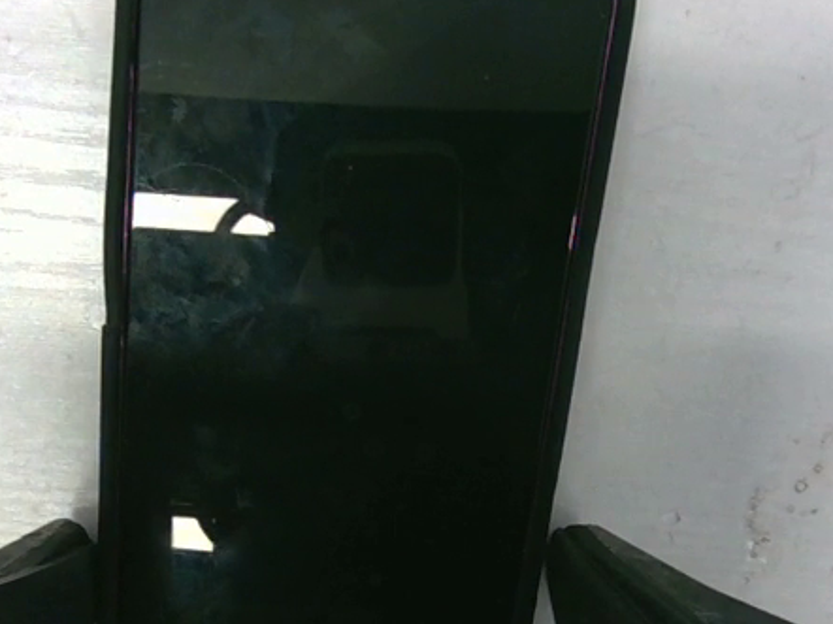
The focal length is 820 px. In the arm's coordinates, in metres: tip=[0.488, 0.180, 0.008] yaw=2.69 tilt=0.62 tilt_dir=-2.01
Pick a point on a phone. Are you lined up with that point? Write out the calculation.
Phone: pixel (336, 451)
Spot straight below the gripper: (320, 530)
Gap right in the picture ≈ 0.003 m
Gap up in the picture ≈ 0.017 m
Picture right, in the arm's axes = (cos(yaw), sin(yaw)) = (cos(2.69), sin(2.69)) = (-0.900, 0.436)
Picture up, in the arm's axes = (-sin(yaw), cos(yaw)) = (-0.436, -0.900)
Move = gap right × picture right + gap up × picture up = 0.003 × (-0.900, 0.436) + 0.017 × (-0.436, -0.900) = (-0.010, -0.014) m
Target = tip + move = (0.488, 0.180) + (-0.010, -0.014) = (0.478, 0.166) m
Distance to move = √((-0.010)² + (-0.014)²) = 0.017 m
Lined up (within 0.02 m)? 0.017 < 0.02, so yes
